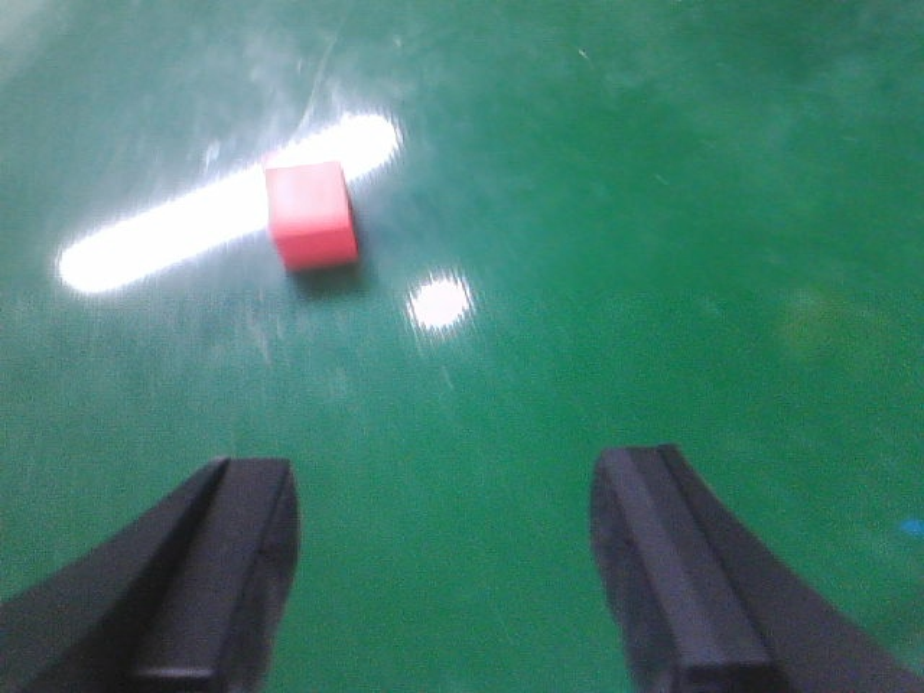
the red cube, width About 3.7 centimeters
